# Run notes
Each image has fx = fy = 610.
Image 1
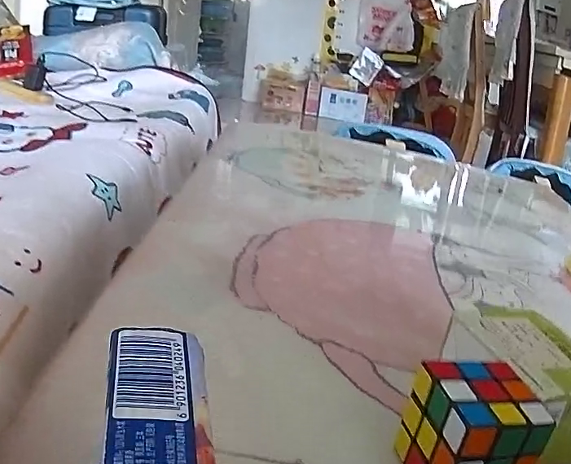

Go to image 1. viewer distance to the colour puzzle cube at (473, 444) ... 9.7 in
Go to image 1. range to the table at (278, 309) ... 16.5 in
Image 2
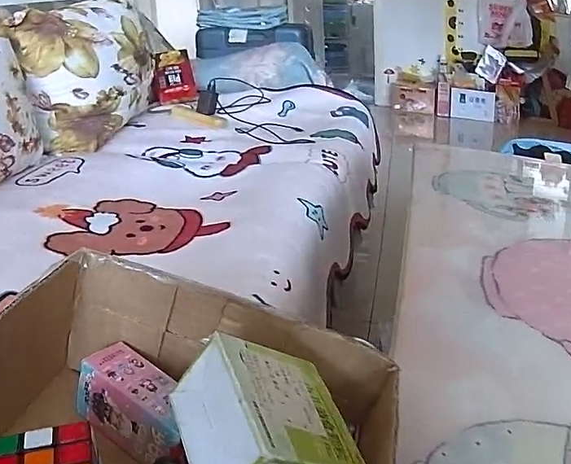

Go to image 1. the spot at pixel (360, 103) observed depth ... 161.0 in
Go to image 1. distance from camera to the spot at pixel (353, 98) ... 160.9 in
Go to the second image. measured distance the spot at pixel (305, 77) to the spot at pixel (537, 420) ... 65.9 in
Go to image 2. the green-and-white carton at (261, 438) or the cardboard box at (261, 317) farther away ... the cardboard box
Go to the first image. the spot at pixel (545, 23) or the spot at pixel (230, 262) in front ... the spot at pixel (230, 262)
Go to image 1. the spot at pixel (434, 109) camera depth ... 169.1 in
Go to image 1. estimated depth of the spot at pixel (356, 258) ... 21.0 in
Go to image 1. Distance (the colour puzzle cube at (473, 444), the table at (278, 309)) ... 7.8 in
